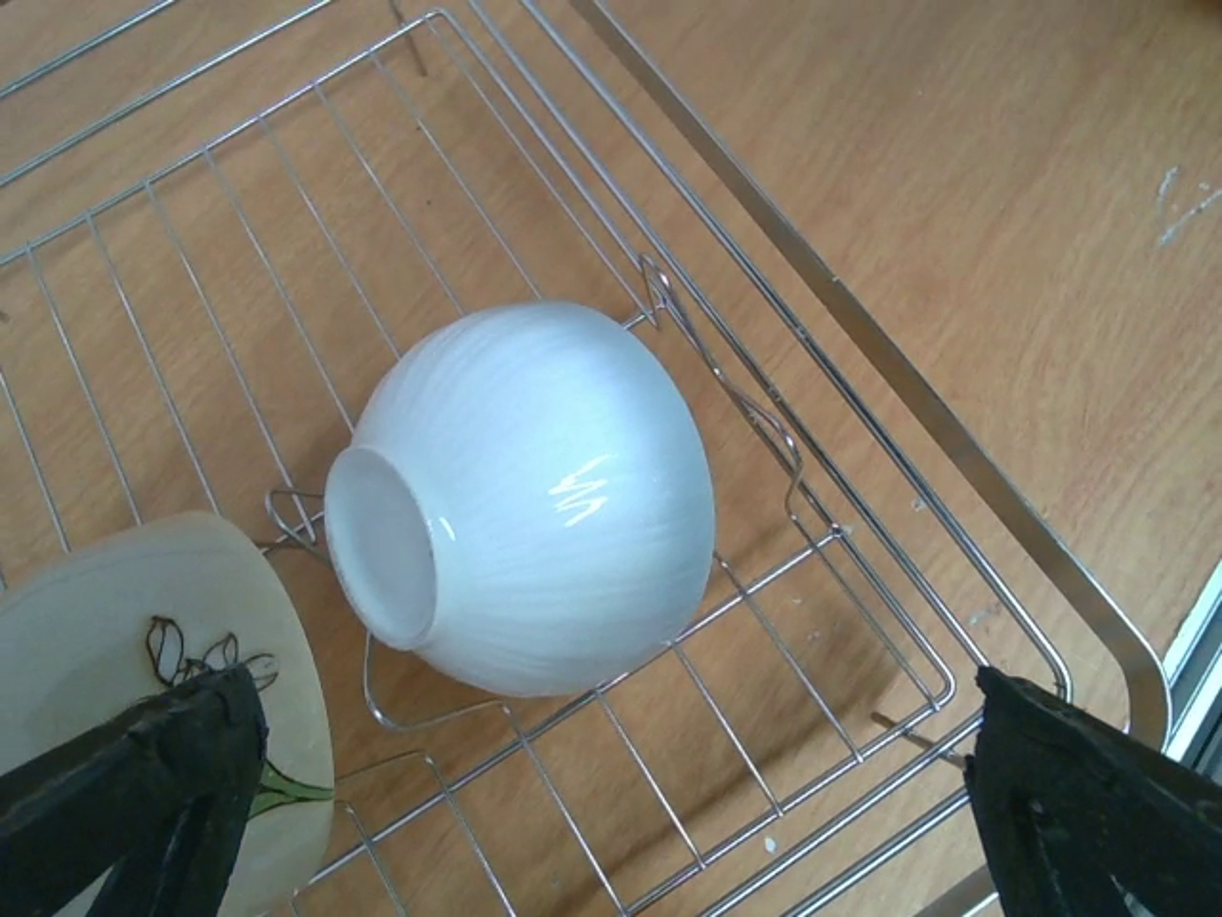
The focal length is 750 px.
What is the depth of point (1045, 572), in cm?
27.3
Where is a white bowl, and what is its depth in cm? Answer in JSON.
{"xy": [520, 507], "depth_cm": 17.5}
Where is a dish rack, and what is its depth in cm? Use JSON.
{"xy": [447, 71], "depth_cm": 36.9}
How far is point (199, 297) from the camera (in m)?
0.345
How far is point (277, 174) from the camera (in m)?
0.361
